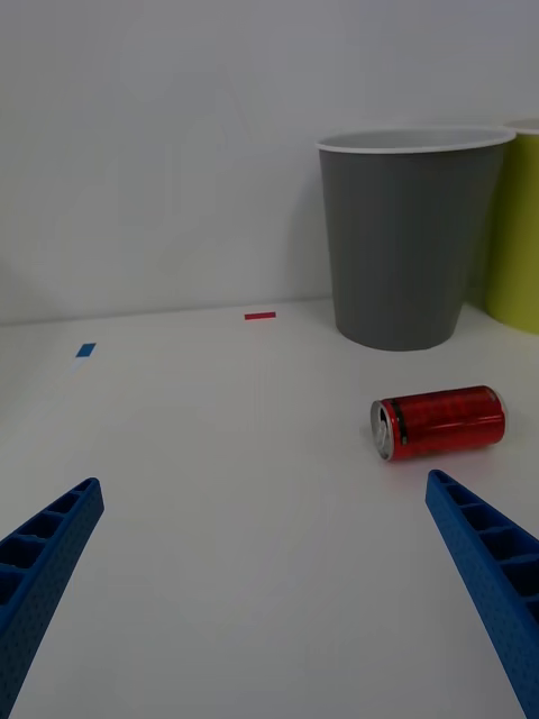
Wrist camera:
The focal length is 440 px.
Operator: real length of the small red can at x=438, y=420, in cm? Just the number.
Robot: 10.9
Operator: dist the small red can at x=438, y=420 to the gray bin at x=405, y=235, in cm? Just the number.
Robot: 19.9
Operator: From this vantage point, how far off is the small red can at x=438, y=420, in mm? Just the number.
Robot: 359
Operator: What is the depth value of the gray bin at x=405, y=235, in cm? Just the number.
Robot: 44.9
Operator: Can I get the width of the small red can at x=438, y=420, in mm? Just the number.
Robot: 52
